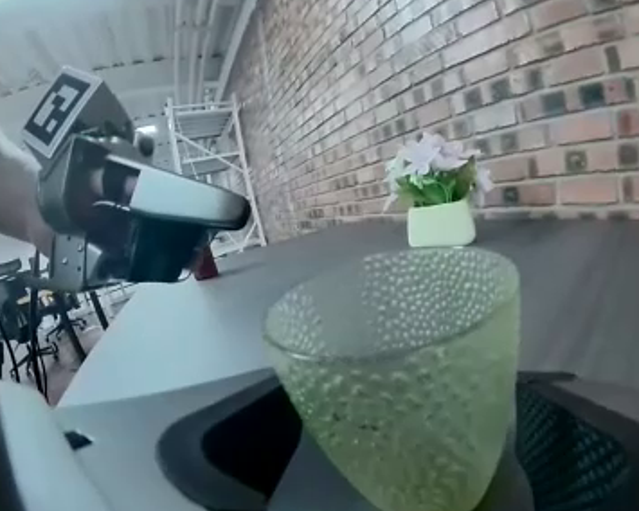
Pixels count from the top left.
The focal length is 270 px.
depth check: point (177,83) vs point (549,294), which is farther Point (177,83) is further.
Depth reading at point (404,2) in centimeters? Approximately 57.3 cm.
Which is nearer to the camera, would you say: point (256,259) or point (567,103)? I'd say point (567,103).
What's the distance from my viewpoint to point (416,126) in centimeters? Around 68.8 cm.
